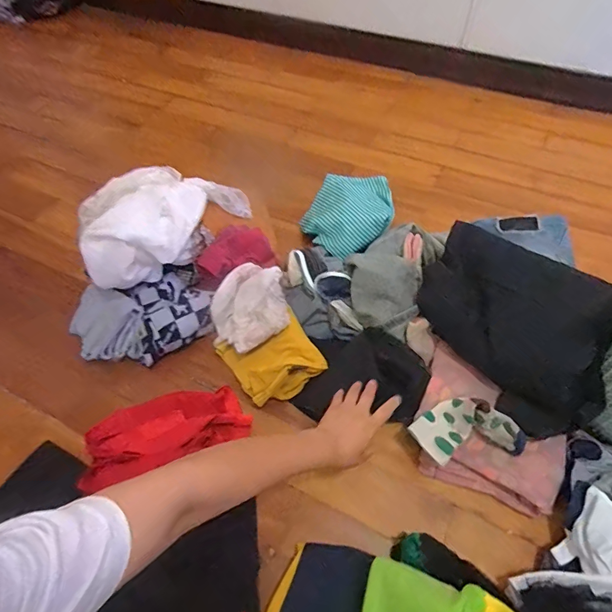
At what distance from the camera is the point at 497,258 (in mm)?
713

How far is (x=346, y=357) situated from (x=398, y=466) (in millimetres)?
198

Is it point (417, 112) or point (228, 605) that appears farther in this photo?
point (417, 112)

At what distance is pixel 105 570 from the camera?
274 mm

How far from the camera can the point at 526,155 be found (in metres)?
1.142

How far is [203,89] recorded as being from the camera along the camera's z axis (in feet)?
4.662

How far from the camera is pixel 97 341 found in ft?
2.605

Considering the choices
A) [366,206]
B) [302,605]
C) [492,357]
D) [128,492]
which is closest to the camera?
[128,492]

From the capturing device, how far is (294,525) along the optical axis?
646mm

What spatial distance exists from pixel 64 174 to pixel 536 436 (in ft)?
4.848

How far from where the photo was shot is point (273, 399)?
29.63 inches

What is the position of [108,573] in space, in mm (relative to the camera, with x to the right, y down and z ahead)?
(-131, 177, 276)

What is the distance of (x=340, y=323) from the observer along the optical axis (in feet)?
2.583

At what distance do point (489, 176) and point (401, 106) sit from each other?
1.411ft

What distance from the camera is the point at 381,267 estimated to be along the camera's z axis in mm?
728

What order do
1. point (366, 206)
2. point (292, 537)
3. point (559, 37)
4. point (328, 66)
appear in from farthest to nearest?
point (328, 66), point (559, 37), point (366, 206), point (292, 537)

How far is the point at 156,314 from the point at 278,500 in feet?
1.377

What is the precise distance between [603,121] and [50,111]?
1669 mm

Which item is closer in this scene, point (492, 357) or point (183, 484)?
point (183, 484)

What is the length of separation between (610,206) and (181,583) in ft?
3.914

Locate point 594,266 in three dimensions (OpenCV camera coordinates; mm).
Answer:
(627, -87, 905)

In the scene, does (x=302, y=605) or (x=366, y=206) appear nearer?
(x=302, y=605)

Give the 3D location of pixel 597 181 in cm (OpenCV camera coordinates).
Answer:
(74.3, -31.8, 106.1)
